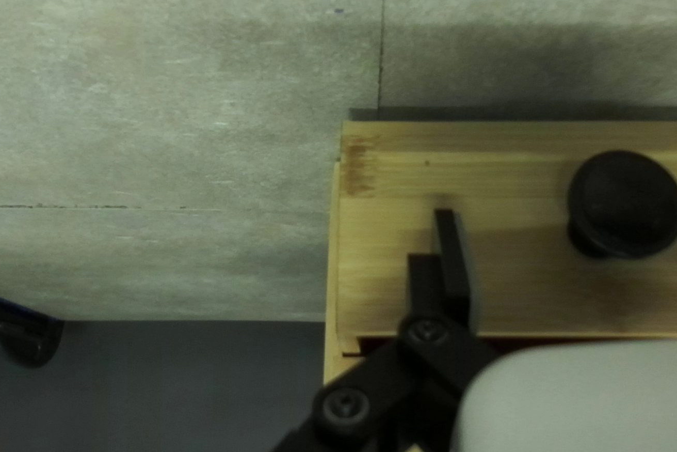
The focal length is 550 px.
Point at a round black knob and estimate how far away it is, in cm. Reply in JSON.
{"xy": [626, 203], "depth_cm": 16.0}
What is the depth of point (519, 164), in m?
0.17
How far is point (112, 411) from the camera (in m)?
0.55
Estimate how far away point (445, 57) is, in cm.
16.7
